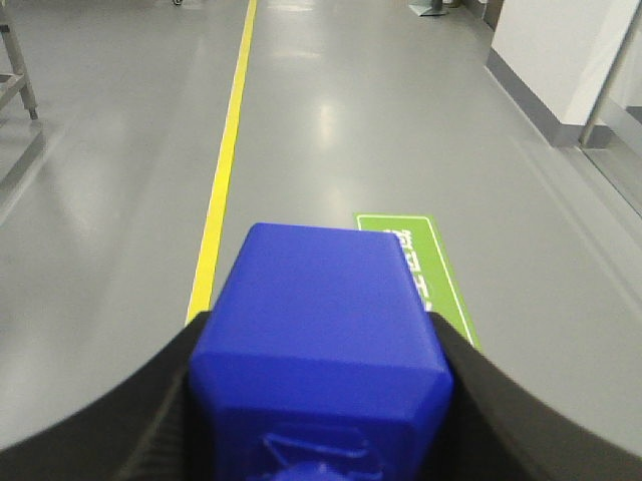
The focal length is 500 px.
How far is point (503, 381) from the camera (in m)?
0.091
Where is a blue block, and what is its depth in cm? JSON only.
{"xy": [319, 370], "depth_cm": 8.7}
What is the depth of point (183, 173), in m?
1.909
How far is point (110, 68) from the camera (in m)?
2.602
